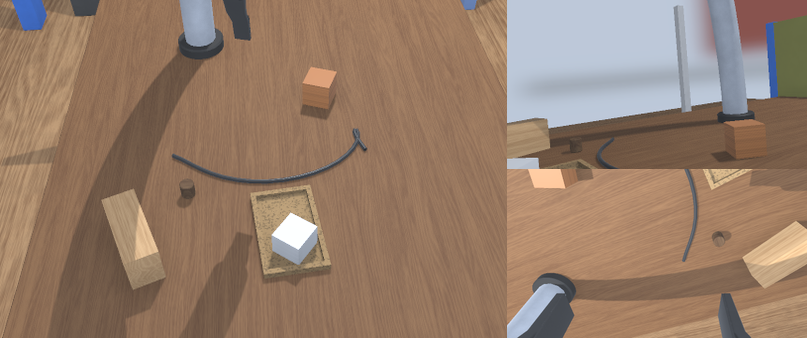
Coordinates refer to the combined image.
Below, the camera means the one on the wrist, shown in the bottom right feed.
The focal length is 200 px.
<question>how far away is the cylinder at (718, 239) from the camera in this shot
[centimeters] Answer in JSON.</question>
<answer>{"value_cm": 36.9}</answer>
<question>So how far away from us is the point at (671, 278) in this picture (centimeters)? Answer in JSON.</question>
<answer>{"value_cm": 46.0}</answer>
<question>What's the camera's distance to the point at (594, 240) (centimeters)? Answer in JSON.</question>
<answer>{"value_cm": 42.2}</answer>
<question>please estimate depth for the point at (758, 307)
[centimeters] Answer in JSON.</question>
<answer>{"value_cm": 134.1}</answer>
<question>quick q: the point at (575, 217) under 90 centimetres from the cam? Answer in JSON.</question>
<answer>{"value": true}</answer>
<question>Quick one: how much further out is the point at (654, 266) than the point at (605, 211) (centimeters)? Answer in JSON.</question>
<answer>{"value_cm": 6.1}</answer>
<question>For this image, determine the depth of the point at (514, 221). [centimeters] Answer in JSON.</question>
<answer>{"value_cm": 41.3}</answer>
